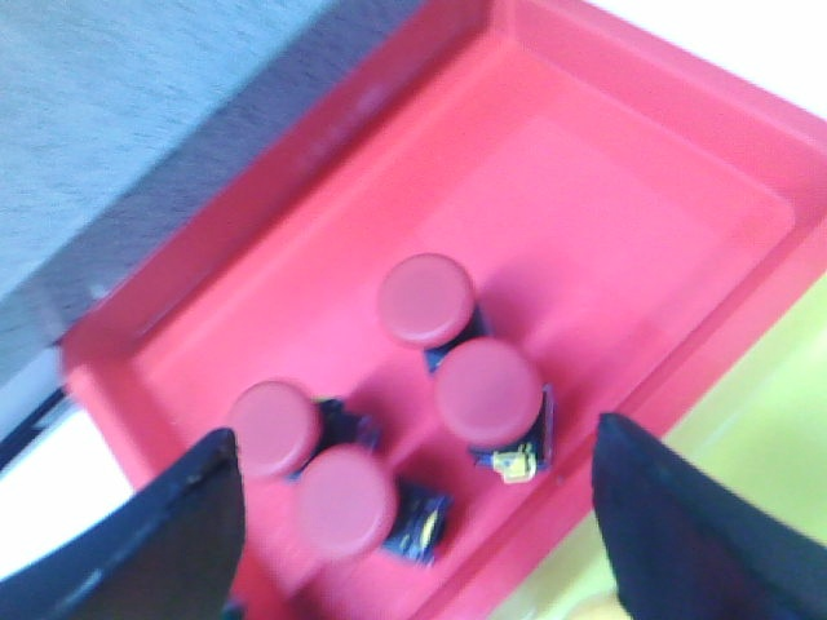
To centre the red tray at pixel (627, 196) in a zoomed-in view, which direction should the view window pan, right or left?

right

To blur out the part of the red tray at pixel (627, 196) for privacy, which half of the image should I blur, left or right?

right

